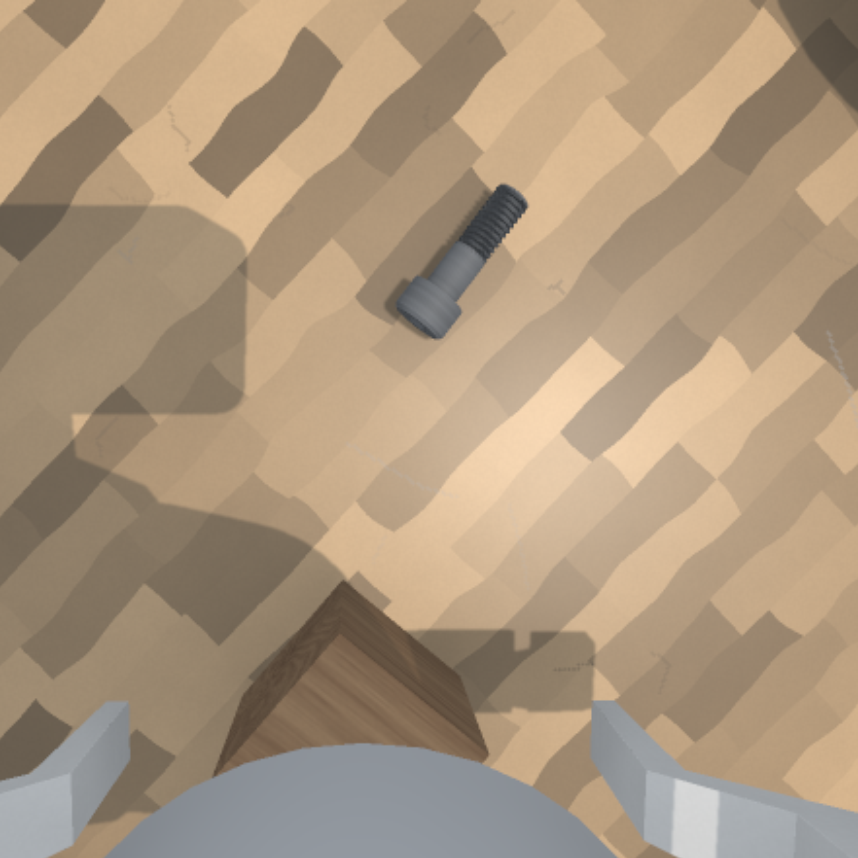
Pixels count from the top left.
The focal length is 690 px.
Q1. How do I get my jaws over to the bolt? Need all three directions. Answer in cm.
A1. right by 2.0; up by 9.4; forward by 0.8

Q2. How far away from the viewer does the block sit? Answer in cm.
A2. 12.3

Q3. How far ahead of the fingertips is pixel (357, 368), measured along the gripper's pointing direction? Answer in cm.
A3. 1.8

